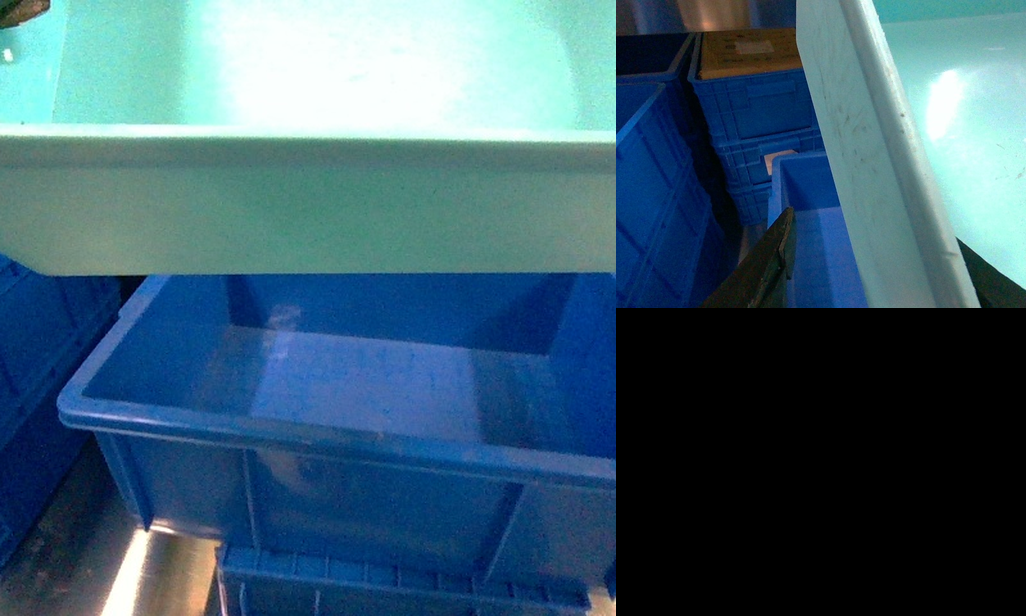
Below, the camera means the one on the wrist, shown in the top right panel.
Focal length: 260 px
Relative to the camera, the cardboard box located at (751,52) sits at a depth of 656 mm.
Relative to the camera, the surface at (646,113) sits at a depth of 417 mm.
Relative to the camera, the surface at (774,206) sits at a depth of 440 mm.
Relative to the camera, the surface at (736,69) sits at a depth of 551 mm.
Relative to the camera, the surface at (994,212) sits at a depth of 162 mm.
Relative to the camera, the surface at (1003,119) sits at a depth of 181 mm.
